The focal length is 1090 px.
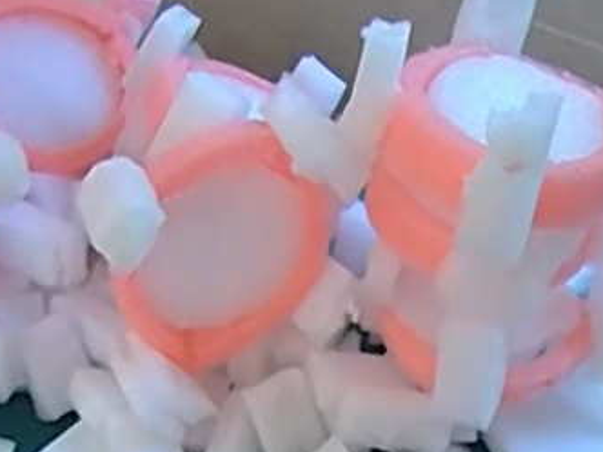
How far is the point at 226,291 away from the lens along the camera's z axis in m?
0.49

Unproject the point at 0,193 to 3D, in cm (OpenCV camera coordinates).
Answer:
(-12.9, -1.4, 47.2)

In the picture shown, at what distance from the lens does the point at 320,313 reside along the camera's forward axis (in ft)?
1.63

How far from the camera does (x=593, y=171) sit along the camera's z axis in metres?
0.41

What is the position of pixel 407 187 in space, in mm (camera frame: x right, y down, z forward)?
(45, -16, 464)

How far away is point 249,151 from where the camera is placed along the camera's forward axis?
0.47 meters

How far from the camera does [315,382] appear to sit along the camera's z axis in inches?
19.24

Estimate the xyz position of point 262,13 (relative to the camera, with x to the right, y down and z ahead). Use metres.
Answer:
(-0.030, -0.164, 0.851)

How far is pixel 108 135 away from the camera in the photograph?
1.906 feet

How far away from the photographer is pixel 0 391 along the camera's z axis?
0.50 meters

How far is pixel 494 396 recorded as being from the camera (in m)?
0.46

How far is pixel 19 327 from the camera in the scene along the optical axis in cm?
52.0
